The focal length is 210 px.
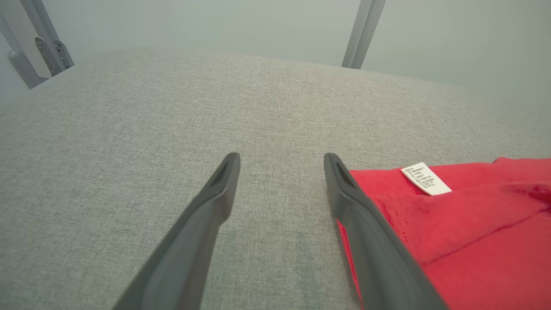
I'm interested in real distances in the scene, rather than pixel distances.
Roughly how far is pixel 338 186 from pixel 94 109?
0.269 metres

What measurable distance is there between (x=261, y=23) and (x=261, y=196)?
0.612 metres

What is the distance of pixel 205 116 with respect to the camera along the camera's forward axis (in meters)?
0.224

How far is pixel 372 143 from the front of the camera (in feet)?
0.707

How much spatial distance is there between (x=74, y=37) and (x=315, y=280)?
1.012m

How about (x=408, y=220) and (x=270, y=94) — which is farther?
(x=270, y=94)

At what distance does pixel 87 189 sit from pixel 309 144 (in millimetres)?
188

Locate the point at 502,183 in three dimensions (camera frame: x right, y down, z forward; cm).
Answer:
(18.5, 3.0, 16.2)

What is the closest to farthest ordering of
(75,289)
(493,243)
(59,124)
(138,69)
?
1. (75,289)
2. (493,243)
3. (59,124)
4. (138,69)

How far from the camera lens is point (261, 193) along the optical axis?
16.4 cm

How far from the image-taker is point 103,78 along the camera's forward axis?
0.906ft

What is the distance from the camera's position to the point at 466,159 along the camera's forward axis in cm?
21.2

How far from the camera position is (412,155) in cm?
20.9

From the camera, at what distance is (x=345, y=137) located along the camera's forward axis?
21.9 cm

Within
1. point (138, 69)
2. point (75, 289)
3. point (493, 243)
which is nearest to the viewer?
point (75, 289)

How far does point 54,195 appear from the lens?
14.8 cm

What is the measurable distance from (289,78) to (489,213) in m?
0.260

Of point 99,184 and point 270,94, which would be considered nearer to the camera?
point 99,184

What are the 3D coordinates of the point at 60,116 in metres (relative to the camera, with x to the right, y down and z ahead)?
(-0.227, -0.032, 0.210)

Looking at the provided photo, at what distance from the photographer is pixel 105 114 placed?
8.47 inches

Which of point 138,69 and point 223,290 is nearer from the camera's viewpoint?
point 223,290

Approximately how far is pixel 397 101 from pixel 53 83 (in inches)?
18.44

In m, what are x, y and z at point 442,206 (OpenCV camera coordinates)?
(0.117, 0.041, 0.143)
